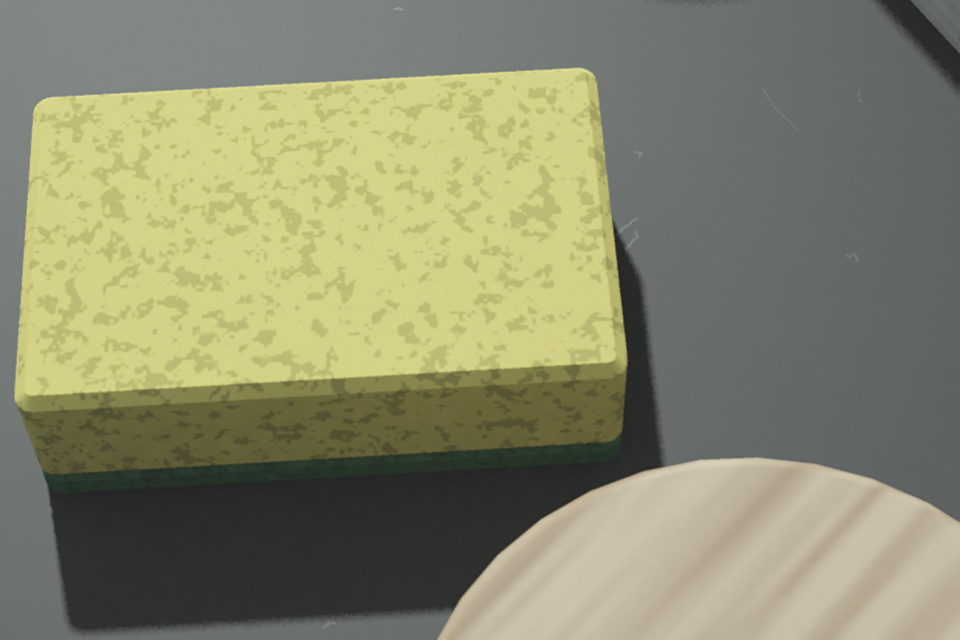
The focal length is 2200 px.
<question>The sponge less wide than 4 cm? Return a boolean.</question>
<answer>false</answer>
<question>What's the distance to the sponge from the camera position? I need it in centimetres. Use a full sentence.</question>
<answer>Seen from the camera, the sponge lies at a depth of 38 cm.</answer>
<question>The sponge — how long is it? I need it in centimetres. Use a full sentence.</question>
<answer>End to end, the sponge spans about 10 cm.</answer>
